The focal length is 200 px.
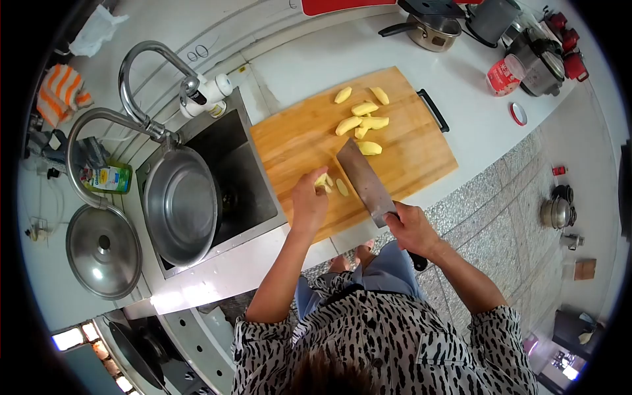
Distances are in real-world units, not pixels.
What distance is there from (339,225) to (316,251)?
82 millimetres

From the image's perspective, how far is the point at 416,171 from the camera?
1.328 feet

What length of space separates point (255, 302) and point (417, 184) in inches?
15.15

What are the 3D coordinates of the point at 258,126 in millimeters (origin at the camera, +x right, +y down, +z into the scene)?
(-161, -151, 436)

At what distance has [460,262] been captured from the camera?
260 mm

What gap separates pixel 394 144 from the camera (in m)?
0.408

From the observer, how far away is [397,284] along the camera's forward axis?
40.5cm

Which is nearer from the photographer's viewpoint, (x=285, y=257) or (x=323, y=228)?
(x=285, y=257)

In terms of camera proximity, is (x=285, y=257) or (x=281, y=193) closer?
(x=285, y=257)

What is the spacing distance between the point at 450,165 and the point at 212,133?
31.27 inches

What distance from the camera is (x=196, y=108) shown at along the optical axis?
400 millimetres

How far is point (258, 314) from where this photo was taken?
25.9 cm

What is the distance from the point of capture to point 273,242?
0.437m

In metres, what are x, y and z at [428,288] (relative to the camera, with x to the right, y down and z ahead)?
(0.742, 0.715, 1.239)

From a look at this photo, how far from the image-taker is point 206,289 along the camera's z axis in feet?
1.458

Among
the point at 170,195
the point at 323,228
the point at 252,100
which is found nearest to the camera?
the point at 323,228

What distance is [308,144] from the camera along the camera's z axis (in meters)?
0.423

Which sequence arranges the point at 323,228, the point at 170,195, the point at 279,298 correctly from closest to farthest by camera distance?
1. the point at 279,298
2. the point at 323,228
3. the point at 170,195

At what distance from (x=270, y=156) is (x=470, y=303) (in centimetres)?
49.4

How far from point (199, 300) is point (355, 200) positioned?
1.718ft

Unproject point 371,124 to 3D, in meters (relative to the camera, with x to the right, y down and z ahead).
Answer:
(0.092, -0.142, 0.404)

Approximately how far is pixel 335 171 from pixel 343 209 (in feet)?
0.259

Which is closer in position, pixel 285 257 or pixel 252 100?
pixel 285 257
